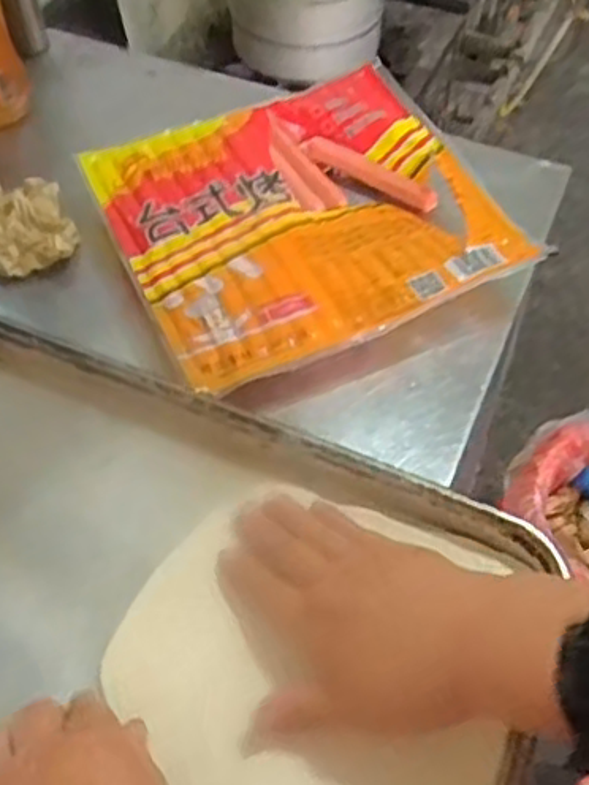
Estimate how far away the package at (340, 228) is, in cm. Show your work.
Edges: (133, 286), (460, 158)
Real span ≈ 28.1 cm
Span in the image = sqrt((460 - 133)^2 + (286 - 158)^2) = 351 px
Focal length ≈ 890 px
Depth = focal length * real span / span in the image = 890 * 28.1 / 351 = 71.3 cm
